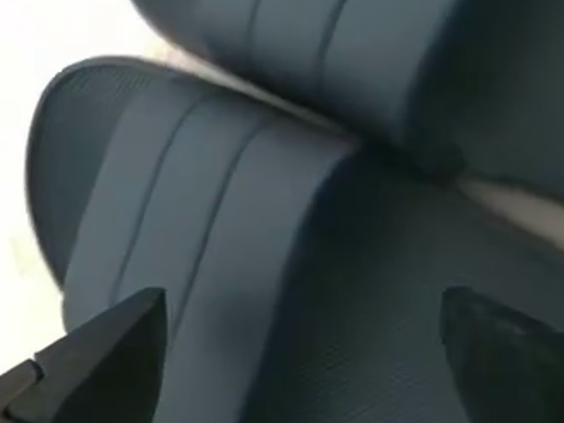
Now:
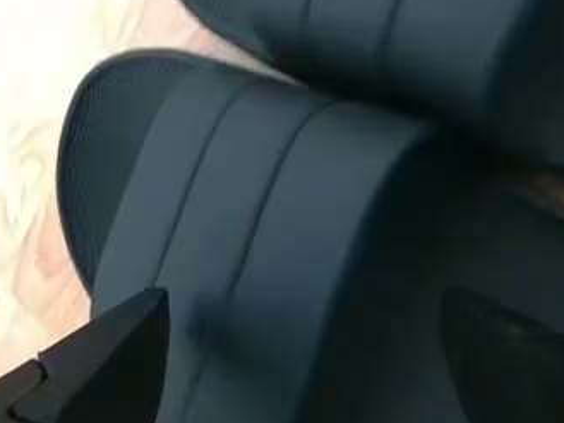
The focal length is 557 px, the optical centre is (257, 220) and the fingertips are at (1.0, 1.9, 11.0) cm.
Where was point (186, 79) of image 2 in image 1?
[144, 89]
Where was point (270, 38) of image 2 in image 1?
[218, 51]
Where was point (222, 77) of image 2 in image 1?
[176, 91]
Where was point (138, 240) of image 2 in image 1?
[104, 243]
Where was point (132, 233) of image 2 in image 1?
[99, 237]
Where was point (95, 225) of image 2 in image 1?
[64, 226]
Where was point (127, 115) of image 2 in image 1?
[90, 122]
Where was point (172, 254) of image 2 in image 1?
[136, 252]
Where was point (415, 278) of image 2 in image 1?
[356, 271]
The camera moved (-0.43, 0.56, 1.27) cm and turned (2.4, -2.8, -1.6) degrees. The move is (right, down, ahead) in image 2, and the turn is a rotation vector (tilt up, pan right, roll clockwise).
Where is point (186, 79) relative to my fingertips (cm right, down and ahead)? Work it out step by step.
Same point in image 1: (144, 89)
Lens distortion: small
Corrected for the turn = (144, 89) rotated by (-2.4, 2.8, 1.6) degrees = (176, 112)
Parallax in y = 112 − 79 = 33 px
Pixels from centre = 112 − 220 = -108 px
Depth = (focal length × move down − pixels from centre × move ahead) ÷ parallax = (557 × 0.56 − (-108) × 1.27) ÷ 33 = (311.92 − (-137.16)) ÷ 33 = 449.08 ÷ 33 = 13.6 cm
Right of the camera = (x − centre x) × depth ÷ focal length = (186 − 257) × 13.6 ÷ 557 = -1.7 cm
Down from the camera = (y − centre y) × depth ÷ focal length = (79 − 220) × 13.6 ÷ 557 = -3.4 cm
From the fingertips = (right, down, depth) − fingertips = (-1.7, -3.4, 13.6) − (1.0, 1.9, 11.0) = (-2.7, -5.3, 2.6) cm
Is that point where the fingertips would close? no
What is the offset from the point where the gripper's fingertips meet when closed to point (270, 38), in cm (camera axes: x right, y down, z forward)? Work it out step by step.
Same point in image 1: (218, 51)
Lens distortion: small
Corrected for the turn = (218, 51) rotated by (-2.4, 2.8, 1.6) degrees = (250, 76)
Parallax in y = 76 − 38 = 38 px
Pixels from centre = 76 − 220 = -144 px
Depth = (focal length × move down − pixels from centre × move ahead) ÷ parallax = (557 × 0.56 − (-144) × 1.27) ÷ 38 = (311.92 − (-182.88)) ÷ 38 = 494.8 ÷ 38 = 13.0 cm
Right of the camera = (x − centre x) × depth ÷ focal length = (270 − 257) × 13.0 ÷ 557 = 0.3 cm
Down from the camera = (y − centre y) × depth ÷ focal length = (38 − 220) × 13.0 ÷ 557 = -4.2 cm
From the fingertips = (right, down, depth) − fingertips = (0.3, -4.2, 13.0) − (1.0, 1.9, 11.0) = (-0.7, -6.1, 2.0) cm
Is that point where the fingertips would close? no
